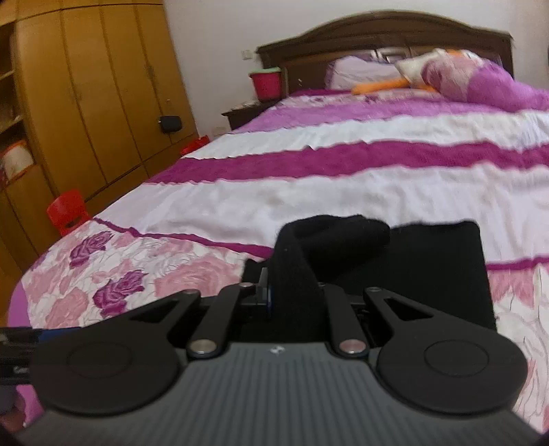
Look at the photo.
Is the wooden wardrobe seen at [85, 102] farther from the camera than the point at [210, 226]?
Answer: yep
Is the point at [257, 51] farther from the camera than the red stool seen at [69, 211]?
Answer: yep
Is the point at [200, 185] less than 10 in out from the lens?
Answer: nope
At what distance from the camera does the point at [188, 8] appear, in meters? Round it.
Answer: Estimated at 1.80 m.
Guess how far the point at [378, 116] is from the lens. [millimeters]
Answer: The point at [378, 116] sits about 775 mm away.
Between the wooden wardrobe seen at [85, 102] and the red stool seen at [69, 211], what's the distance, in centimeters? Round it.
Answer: 82 cm or so.
